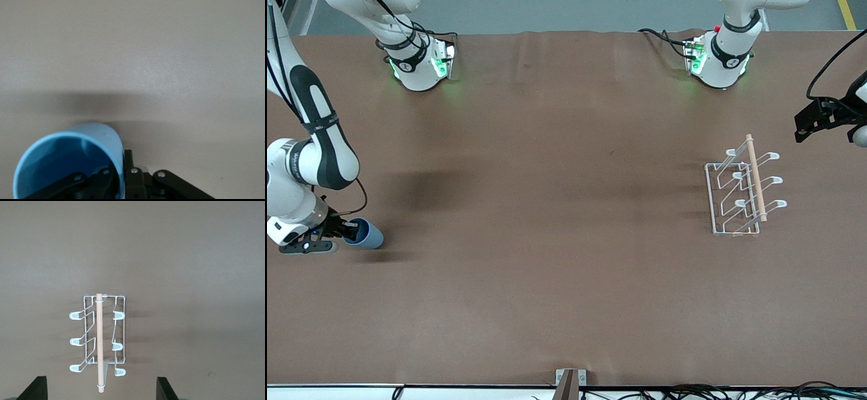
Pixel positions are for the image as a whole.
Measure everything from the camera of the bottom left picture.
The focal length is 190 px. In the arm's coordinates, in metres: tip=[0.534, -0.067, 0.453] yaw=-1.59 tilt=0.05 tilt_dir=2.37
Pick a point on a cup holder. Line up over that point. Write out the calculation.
Cup holder: pixel (117, 346)
Going straight down, the gripper lands at: (114, 320)
Error right in the picture ≈ 0.010 m
Error up in the picture ≈ -0.048 m
Picture right, in the arm's axes = (cos(yaw), sin(yaw)) = (cos(-1.59), sin(-1.59)) = (-0.019, -1.000)
Picture up, in the arm's axes = (-sin(yaw), cos(yaw)) = (1.000, -0.019)
Move = error right * picture right + error up * picture up = 0.010 * (-0.019, -1.000) + (-0.048) * (1.000, -0.019) = (-0.048, -0.009) m
Target = tip + move = (0.534, -0.067) + (-0.048, -0.009) = (0.486, -0.076) m
Length of the move = sqrt((-0.048)^2 + (-0.009)^2) = 0.049 m
Lined up before the move (within 0.02 m)? 0.049 >= 0.02, so no
